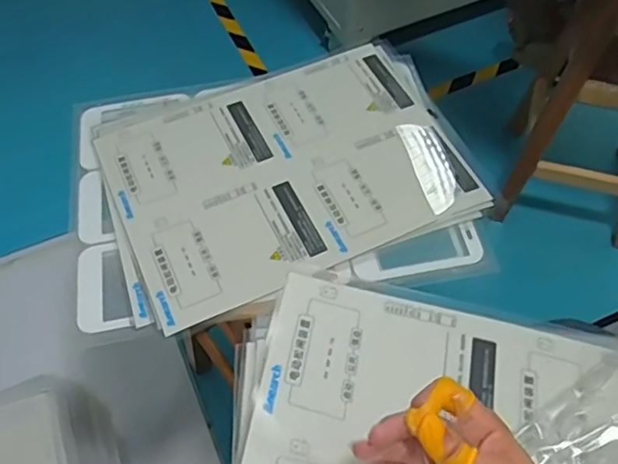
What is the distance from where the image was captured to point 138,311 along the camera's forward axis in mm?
594

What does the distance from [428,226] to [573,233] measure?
93.3 centimetres

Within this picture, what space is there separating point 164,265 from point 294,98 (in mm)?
263

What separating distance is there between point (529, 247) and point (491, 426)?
1126mm

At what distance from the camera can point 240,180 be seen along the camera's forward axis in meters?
0.674

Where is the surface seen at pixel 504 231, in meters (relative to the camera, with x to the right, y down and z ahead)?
(0.454, -0.001, 1.414)

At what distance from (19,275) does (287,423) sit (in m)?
1.146

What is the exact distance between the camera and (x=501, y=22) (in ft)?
5.273

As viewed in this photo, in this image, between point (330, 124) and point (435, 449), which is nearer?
point (435, 449)

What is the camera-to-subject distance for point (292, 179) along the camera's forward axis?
26.55 inches

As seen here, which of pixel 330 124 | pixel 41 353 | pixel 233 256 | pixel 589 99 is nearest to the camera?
pixel 233 256

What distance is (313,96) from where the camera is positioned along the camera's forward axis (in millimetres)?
740

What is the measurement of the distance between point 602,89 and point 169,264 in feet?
2.710

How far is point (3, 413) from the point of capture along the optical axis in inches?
34.19

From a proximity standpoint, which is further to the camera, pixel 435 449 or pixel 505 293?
pixel 505 293

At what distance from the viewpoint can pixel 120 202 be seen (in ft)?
2.186

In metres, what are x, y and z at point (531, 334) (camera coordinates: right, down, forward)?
(0.187, 0.086, 0.512)

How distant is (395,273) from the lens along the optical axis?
610 millimetres

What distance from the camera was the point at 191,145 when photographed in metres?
0.703

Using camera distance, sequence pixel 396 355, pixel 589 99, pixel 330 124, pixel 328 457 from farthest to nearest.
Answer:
1. pixel 589 99
2. pixel 330 124
3. pixel 396 355
4. pixel 328 457

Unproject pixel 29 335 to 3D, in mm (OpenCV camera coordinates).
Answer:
(-610, 225, 1328)

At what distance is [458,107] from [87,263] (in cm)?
128.1
